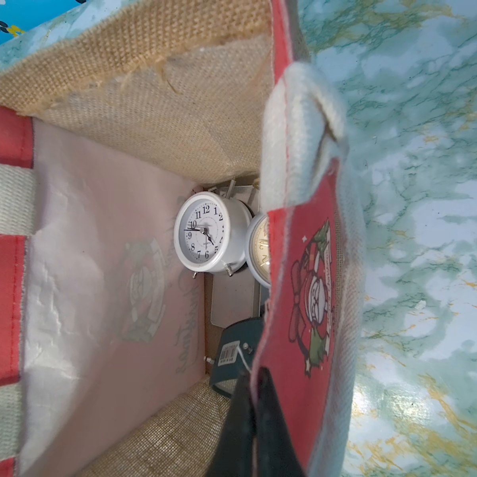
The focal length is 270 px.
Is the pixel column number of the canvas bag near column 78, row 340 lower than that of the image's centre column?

Yes

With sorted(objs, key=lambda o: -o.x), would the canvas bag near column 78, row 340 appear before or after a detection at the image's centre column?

After

